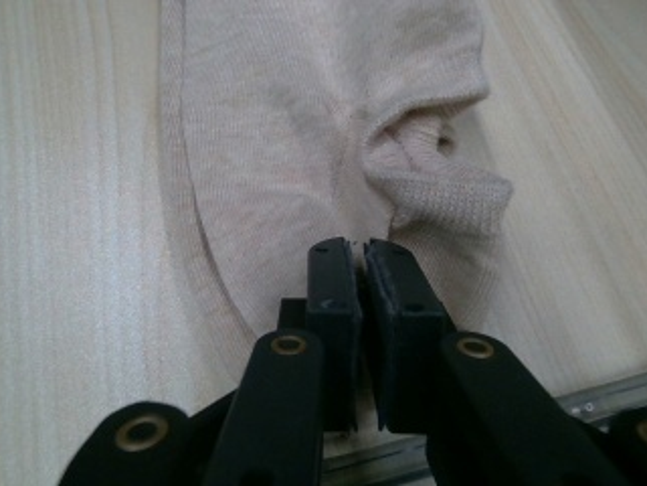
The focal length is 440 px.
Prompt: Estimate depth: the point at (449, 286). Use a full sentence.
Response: From the lens, the point at (449, 286) is about 0.099 meters away.

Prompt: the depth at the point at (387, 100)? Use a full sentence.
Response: The range from the camera to the point at (387, 100) is 0.112 meters.

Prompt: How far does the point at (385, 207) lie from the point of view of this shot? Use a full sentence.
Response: The point at (385, 207) lies at roughly 0.101 meters from the camera.

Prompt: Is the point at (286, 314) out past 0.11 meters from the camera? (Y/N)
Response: N

